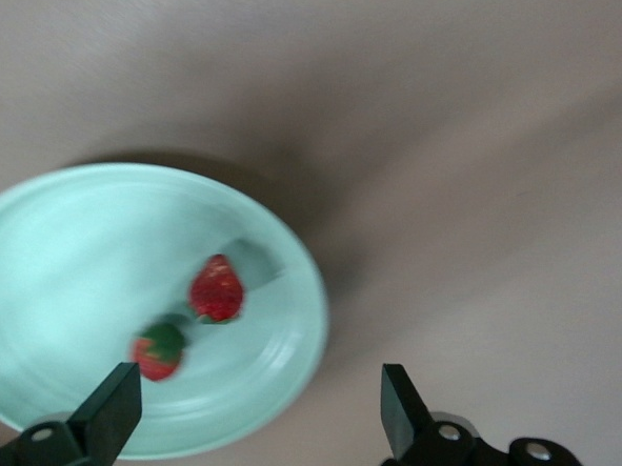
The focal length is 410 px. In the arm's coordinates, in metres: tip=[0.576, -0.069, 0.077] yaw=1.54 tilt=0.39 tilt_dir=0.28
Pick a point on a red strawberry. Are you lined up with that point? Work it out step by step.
Red strawberry: at (216, 291)
Going straight down, the gripper lands at: (252, 268)
Offset right in the image ≈ -0.020 m
Offset up in the image ≈ 0.002 m
Image right, in the arm's axes = (cos(yaw), sin(yaw)) = (cos(1.54), sin(1.54)) = (0.031, 1.000)
Image up, in the arm's axes = (-sin(yaw), cos(yaw)) = (-1.000, 0.031)
Move = offset right × image right + offset up × image up = -0.020 × (0.031, 1.000) + 0.002 × (-1.000, 0.031) = (-0.003, -0.020) m
Target = tip + move = (0.576, -0.069) + (-0.003, -0.020) = (0.573, -0.089) m
Length of the move = √((-0.003)² + (-0.020)²) = 0.02022 m
Lined up (within 0.02 m)? 0.02022 ≥ 0.02, so no
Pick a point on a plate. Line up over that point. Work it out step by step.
Plate: at (82, 252)
Going straight down, the gripper lands at: (252, 268)
Offset right in the image ≈ -0.090 m
Offset up in the image ≈ 0.018 m
Image right, in the arm's axes = (cos(yaw), sin(yaw)) = (cos(1.54), sin(1.54)) = (0.031, 1.000)
Image up, in the arm's axes = (-sin(yaw), cos(yaw)) = (-1.000, 0.031)
Move = offset right × image right + offset up × image up = -0.090 × (0.031, 1.000) + 0.018 × (-1.000, 0.031) = (-0.021, -0.089) m
Target = tip + move = (0.576, -0.069) + (-0.021, -0.089) = (0.555, -0.158) m
Length of the move = √((-0.021)² + (-0.089)²) = 0.091 m
Lined up already (within 0.02 m)? 0.091 ≥ 0.02, so no
